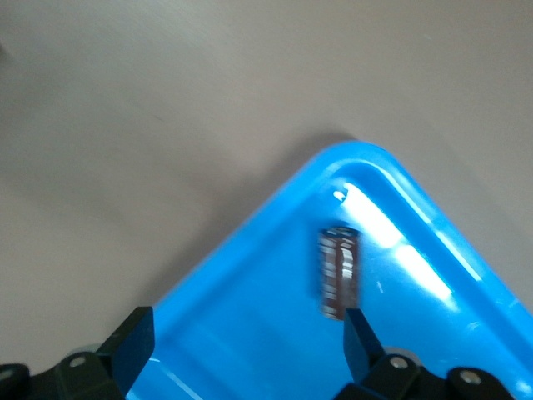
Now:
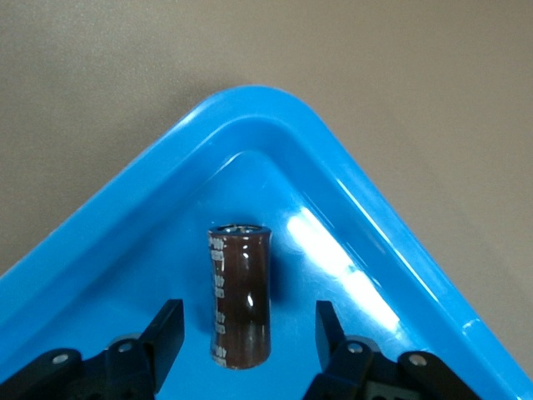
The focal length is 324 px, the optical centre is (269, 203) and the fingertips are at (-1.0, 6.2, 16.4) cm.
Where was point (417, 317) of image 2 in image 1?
[465, 292]
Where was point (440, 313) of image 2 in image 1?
[482, 290]
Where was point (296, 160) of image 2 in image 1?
[376, 184]
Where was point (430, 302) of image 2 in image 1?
[474, 282]
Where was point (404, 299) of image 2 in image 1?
[454, 278]
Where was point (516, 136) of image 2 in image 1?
out of view
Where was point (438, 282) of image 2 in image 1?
[481, 267]
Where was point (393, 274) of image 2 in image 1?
[445, 260]
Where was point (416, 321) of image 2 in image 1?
[464, 294]
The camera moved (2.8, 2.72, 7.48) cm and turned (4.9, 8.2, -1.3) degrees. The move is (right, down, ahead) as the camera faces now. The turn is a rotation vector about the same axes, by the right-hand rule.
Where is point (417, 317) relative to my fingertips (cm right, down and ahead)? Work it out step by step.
Match in image 1: (465, 292)
Lens distortion: small, but the point shifts too little to triangulate reliably
Estimated depth ≈ 17.2 cm
Right of the camera ≈ 8.0 cm
Down from the camera ≈ 6.1 cm
Offset = (right, down, depth) - fingertips = (8.0, 6.1, 17.2) - (-1.0, 6.2, 16.4) = (9.0, -0.1, 0.8) cm
Between the fingers? no
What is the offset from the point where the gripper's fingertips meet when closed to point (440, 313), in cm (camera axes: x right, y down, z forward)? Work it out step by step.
Match in image 1: (482, 290)
Lens distortion: small, but the point shifts too little to triangulate reliably
Estimated depth ≈ 15.1 cm
Right of the camera = (x - centre x) × depth / focal length = (440 - 269) × 15.1 / 324 = 8.0 cm
Down from the camera = (y - centre y) × depth / focal length = (313 - 203) × 15.1 / 324 = 5.1 cm
Offset = (right, down, depth) - fingertips = (8.0, 5.1, 15.1) - (-1.0, 6.2, 16.4) = (9.0, -1.1, -1.3) cm
Between the fingers? no
